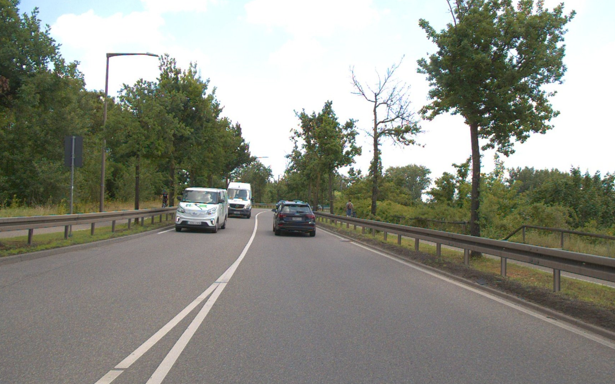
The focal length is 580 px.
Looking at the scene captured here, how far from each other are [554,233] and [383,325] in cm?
1222

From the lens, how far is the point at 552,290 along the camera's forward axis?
9002mm

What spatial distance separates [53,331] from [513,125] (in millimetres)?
12585

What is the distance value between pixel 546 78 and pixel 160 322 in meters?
10.00

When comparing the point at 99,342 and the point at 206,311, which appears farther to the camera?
the point at 206,311

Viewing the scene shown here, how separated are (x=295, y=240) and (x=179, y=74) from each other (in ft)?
70.5

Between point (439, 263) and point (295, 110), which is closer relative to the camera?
point (439, 263)

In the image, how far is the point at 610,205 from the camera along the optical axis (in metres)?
23.1

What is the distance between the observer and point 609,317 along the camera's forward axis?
7196 millimetres

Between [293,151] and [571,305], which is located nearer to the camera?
[571,305]

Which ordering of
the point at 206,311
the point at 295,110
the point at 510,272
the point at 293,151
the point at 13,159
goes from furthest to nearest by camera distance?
the point at 293,151 → the point at 295,110 → the point at 13,159 → the point at 510,272 → the point at 206,311

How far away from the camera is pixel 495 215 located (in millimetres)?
23335

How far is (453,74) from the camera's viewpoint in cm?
1440

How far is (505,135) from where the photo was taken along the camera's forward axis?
15354 millimetres

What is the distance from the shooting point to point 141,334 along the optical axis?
6.32 m

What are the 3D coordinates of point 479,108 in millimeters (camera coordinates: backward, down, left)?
(-15353, -2116, -4590)

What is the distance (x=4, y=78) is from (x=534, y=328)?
42.2 ft

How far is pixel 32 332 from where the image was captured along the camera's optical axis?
649 centimetres

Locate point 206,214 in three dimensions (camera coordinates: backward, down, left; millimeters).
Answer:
(-25065, 925, 4392)

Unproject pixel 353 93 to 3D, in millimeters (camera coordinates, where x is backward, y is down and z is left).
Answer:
(-27022, -4388, -2153)

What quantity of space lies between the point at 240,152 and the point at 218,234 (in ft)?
166

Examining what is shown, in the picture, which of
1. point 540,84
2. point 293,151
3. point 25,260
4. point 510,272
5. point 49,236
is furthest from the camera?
point 293,151

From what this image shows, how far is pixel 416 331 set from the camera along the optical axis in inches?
270
